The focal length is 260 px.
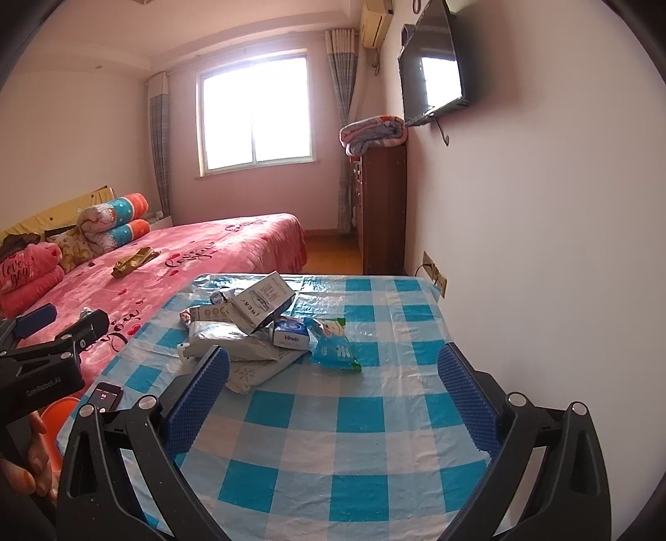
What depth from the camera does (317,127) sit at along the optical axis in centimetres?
242.3

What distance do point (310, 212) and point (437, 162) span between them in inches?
77.73

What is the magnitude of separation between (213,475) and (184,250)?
4.162 ft

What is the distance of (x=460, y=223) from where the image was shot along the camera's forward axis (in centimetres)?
84.2

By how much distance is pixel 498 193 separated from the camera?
0.568m

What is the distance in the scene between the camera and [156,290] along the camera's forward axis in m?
0.802

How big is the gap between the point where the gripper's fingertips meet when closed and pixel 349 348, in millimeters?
236

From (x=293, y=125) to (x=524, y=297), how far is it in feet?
9.201

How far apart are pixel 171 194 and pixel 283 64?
210.5cm

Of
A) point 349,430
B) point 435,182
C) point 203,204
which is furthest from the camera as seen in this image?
point 203,204

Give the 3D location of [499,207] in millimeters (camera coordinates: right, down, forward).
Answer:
(444, -185, 573)

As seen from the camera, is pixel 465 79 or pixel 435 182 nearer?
pixel 465 79

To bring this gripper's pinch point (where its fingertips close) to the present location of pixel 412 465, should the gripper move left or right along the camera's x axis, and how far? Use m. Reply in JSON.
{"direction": "right", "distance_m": 0.079}

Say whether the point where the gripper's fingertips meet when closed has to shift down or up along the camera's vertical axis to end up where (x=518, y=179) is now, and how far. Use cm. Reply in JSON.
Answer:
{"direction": "up", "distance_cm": 26.4}

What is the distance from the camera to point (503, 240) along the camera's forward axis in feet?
1.872

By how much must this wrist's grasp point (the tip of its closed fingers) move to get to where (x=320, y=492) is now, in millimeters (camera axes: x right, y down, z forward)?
(-16, 174, 52)

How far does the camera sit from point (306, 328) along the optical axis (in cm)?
38.5

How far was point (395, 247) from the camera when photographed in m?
1.811

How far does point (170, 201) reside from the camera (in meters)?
2.716

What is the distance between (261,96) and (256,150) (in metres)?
0.673

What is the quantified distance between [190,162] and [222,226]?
1.618m

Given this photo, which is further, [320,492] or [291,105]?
[291,105]

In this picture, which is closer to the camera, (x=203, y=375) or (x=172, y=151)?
(x=203, y=375)

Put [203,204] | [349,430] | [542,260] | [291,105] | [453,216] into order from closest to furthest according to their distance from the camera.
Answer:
[349,430], [542,260], [453,216], [291,105], [203,204]

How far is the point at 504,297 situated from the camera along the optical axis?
0.577 meters

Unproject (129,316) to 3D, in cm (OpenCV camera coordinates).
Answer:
(-68.2, 13.7, 63.7)

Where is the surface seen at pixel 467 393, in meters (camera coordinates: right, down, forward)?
(0.048, 0.043, 0.078)
